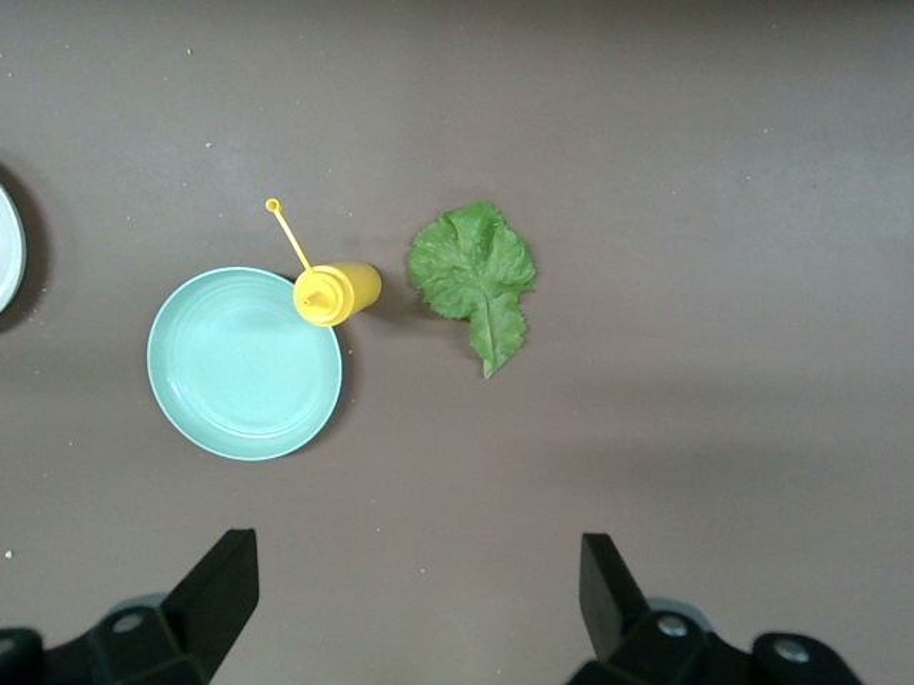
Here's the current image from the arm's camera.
| sideways and up-down end effector shift to the lettuce leaf at (x=474, y=276) (cm; positive means left and down) | -3, -8 |
| the lettuce leaf at (x=474, y=276) depth (from camera) (cm) | 55 |
